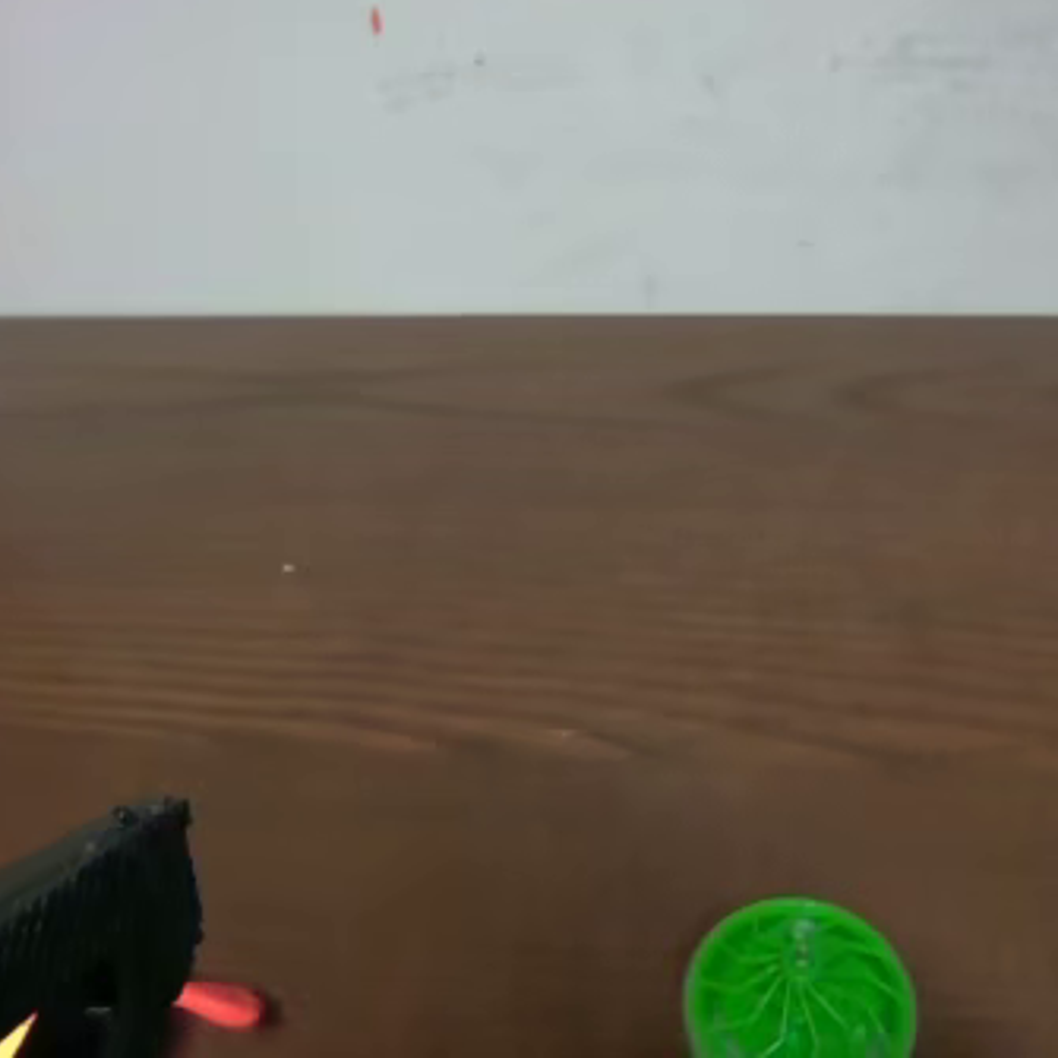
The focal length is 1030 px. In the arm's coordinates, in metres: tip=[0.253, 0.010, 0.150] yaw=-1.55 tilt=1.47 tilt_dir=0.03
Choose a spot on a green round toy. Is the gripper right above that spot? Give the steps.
Green round toy: at (800, 993)
Going straight down, the gripper lands: below the image
Offset right in the image ~ 0.026 m
Offset up in the image ~ 0.069 m
Image right, in the arm's axes = (cos(yaw), sin(yaw)) = (cos(-1.55), sin(-1.55)) = (0.021, -1.000)
Image up, in the arm's axes = (-sin(yaw), cos(yaw)) = (1.000, 0.021)
Move = offset right * image right + offset up * image up = 0.026 * (0.021, -1.000) + 0.069 * (1.000, 0.021) = (0.070, -0.025) m
Target = tip + move = (0.253, 0.010) + (0.070, -0.025) = (0.323, -0.015) m
Distance to move = sqrt(0.070**2 + (-0.025)**2) = 0.074 m
Lined up (within 0.02 m)? 0.074 >= 0.02, so no
